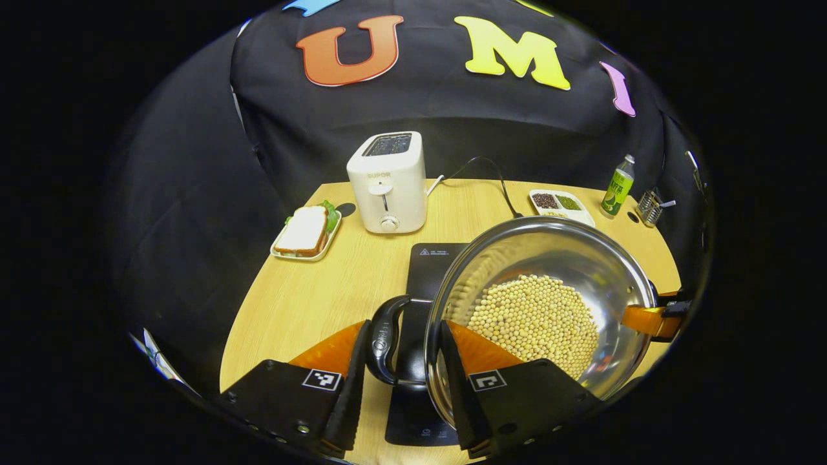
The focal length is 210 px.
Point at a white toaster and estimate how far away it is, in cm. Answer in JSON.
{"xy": [386, 165], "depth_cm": 28.0}
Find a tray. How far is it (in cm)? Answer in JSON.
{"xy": [578, 215], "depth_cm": 36.2}
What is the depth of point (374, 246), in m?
0.36
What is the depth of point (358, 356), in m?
0.09
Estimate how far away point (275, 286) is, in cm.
29.9
